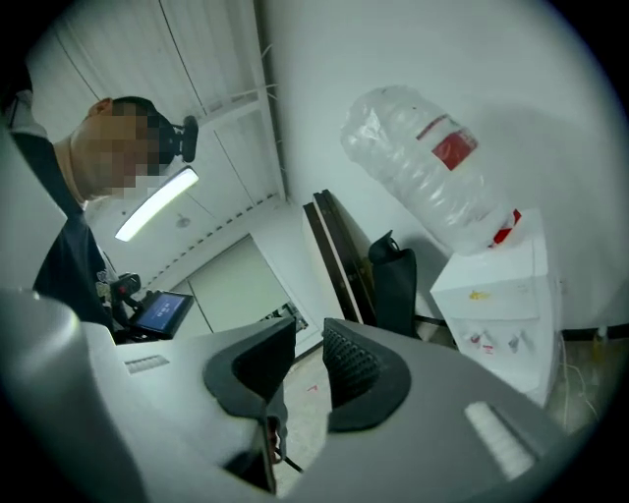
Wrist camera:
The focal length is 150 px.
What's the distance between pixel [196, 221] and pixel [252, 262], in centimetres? 118 cm
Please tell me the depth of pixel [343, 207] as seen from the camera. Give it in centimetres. 138 cm
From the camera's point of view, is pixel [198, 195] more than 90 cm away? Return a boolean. true
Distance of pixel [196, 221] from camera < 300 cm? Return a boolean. true
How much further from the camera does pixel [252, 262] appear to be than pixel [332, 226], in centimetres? 124 cm
